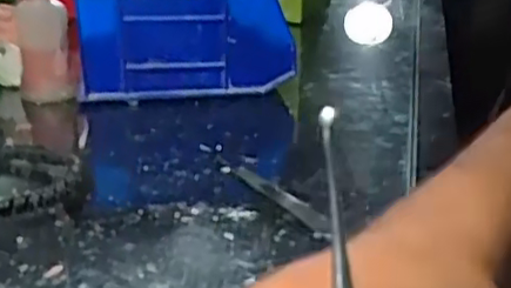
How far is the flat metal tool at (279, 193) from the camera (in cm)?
44.2
